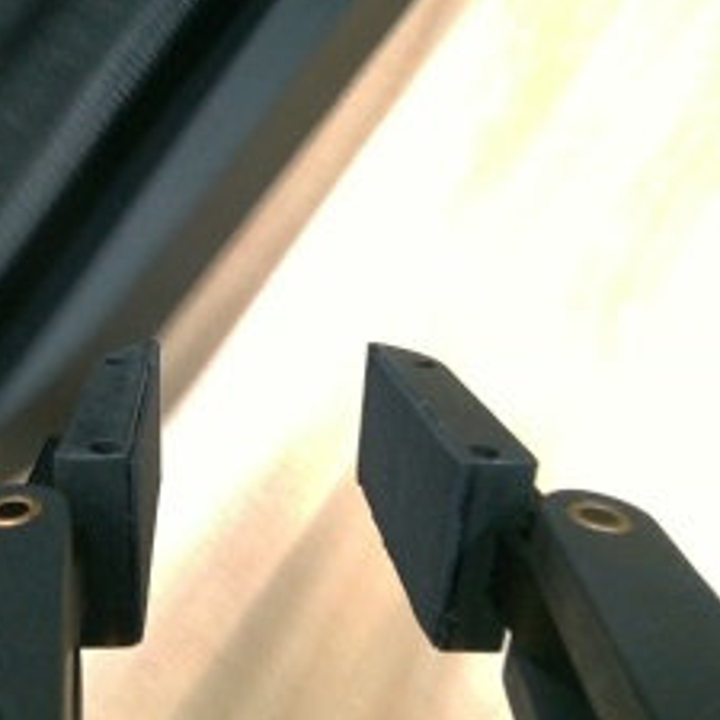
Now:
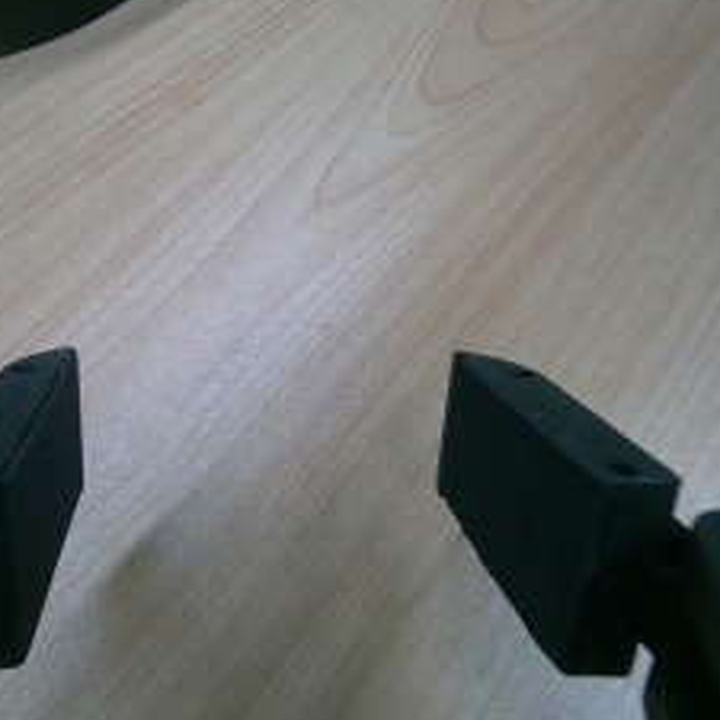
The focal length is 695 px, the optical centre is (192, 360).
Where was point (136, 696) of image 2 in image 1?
out of view
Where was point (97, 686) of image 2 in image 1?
out of view
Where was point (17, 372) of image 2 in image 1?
on the gripper
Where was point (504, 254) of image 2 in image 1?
out of view
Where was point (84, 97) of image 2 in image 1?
hidden
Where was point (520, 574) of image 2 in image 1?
on the gripper
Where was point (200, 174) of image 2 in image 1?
[272, 708]
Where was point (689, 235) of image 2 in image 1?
out of view
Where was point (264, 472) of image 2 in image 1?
out of view
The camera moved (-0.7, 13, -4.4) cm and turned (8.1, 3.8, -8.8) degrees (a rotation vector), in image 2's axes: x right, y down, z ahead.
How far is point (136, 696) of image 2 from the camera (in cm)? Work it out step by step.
In image 1: out of view, so can't triangulate
Depth ≈ 10.6 cm
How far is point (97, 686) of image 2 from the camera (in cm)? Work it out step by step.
In image 1: out of view, so can't triangulate
Depth ≈ 10.7 cm
